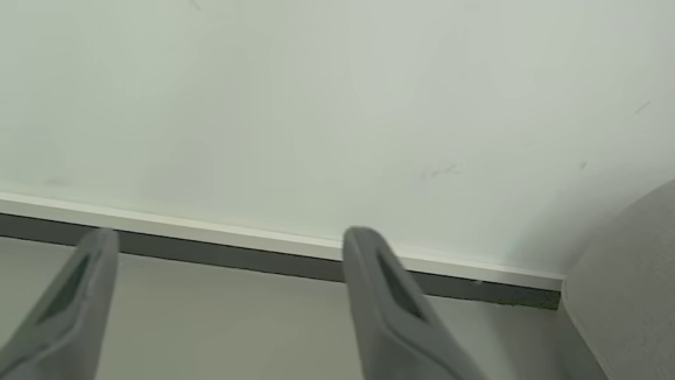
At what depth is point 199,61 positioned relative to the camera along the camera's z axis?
647mm

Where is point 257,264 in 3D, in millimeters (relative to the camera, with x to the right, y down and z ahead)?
(-116, 107, 816)

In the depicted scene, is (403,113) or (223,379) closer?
(223,379)

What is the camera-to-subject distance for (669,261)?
2.290 feet

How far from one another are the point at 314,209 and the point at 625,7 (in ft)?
1.430

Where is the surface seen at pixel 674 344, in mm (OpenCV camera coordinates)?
(355, 166, 661)

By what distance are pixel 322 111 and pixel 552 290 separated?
1.631 ft

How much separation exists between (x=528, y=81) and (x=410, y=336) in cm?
72.0

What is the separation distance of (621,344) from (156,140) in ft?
1.980

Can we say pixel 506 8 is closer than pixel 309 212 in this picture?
Yes

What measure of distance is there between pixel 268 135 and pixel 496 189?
0.334m

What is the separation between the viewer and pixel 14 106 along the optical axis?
2.018ft

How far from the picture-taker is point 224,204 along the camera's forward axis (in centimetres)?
75.3

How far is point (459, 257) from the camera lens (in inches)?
35.34

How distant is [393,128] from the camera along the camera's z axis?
29.71 inches

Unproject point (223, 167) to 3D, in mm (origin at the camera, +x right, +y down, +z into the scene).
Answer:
(-146, -30, 725)

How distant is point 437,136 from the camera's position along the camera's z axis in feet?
2.545

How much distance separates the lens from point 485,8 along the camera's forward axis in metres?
0.700

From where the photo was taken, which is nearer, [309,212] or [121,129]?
[121,129]

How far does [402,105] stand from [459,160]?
122 mm

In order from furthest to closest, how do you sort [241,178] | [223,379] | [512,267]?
[512,267]
[241,178]
[223,379]

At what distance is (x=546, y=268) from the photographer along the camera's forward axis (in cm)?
94.8

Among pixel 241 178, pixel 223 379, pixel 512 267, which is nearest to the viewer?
pixel 223 379
